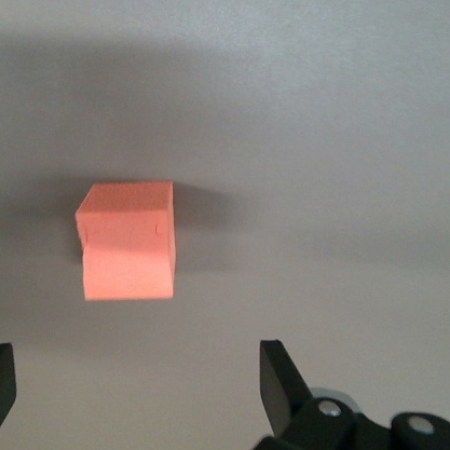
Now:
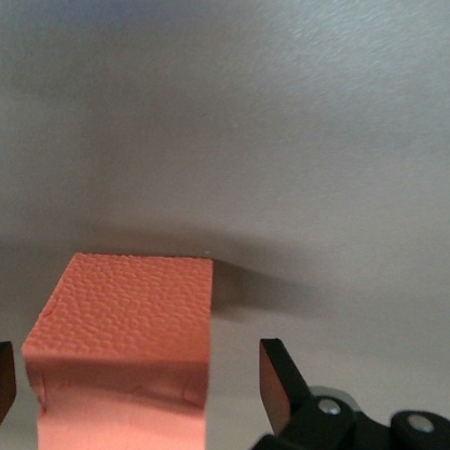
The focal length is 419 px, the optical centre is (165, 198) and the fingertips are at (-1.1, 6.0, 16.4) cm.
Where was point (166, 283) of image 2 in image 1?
[146, 190]
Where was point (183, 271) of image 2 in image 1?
[155, 186]
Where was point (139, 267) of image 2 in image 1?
[131, 186]
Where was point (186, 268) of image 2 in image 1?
[157, 184]
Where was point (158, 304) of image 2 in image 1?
[141, 197]
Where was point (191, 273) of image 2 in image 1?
[160, 186]
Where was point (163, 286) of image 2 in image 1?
[144, 191]
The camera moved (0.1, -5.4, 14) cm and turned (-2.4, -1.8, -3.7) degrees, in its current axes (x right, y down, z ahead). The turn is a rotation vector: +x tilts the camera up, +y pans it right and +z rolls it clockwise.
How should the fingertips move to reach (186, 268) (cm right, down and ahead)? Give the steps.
Match in image 1: (157, 184)
Lens distortion: small
With the camera's turn undone = (157, 184) rotated by (2.4, 1.8, 3.7) degrees = (172, 166)
Parallax in y = 166 - 268 = -102 px
Pixels from centre = 166 - 198 = -32 px
Depth = (focal length * move down - pixels from centre * move ahead) / parallax = (419 * (-5.4) - (-32) * 14) / (-102) = (-2262.6 - (-448)) / (-102) = -1814.6 / (-102) = 17.8 cm
Right of the camera = (x - centre x) * depth / focal length = (186 - 165) * 17.8 / 419 = 0.9 cm
Down from the camera = (y - centre y) * depth / focal length = (268 - 198) * 17.8 / 419 = 3.0 cm
From the fingertips = (right, down, depth) - fingertips = (0.9, 3.0, 17.8) - (-1.1, 6.0, 16.4) = (2.0, -3.0, 1.4) cm
Would closing now pinch that exact spot? no
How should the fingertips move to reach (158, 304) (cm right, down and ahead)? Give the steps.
Match in image 1: (141, 197)
Lens distortion: small
With the camera's turn undone = (141, 197) rotated by (2.4, 1.8, 3.7) degrees = (155, 178)
Parallax in y = 178 - 304 = -126 px
Pixels from centre = 178 - 198 = -20 px
Depth = (focal length * move down - pixels from centre * move ahead) / parallax = (419 * (-5.4) - (-20) * 14) / (-126) = (-2262.6 - (-280)) / (-126) = -1982.6 / (-126) = 15.7 cm
Right of the camera = (x - centre x) * depth / focal length = (158 - 165) * 15.7 / 419 = -0.3 cm
Down from the camera = (y - centre y) * depth / focal length = (304 - 198) * 15.7 / 419 = 4.0 cm
From the fingertips = (right, down, depth) - fingertips = (-0.3, 4.0, 15.7) - (-1.1, 6.0, 16.4) = (0.8, -2.0, -0.7) cm
Would closing now pinch that exact spot? no
